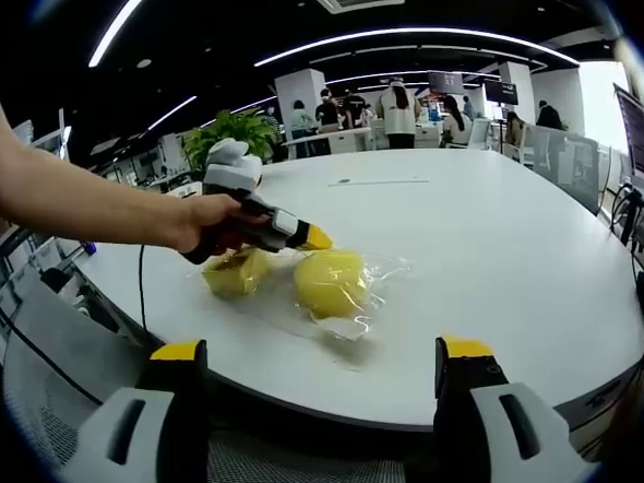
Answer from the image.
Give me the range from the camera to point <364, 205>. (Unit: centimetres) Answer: 47.3
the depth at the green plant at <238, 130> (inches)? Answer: 29.1
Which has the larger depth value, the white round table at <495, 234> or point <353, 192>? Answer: point <353, 192>
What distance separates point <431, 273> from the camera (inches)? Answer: 10.0
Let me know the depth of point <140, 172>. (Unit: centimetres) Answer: 448.4
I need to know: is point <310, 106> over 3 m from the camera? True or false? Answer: true
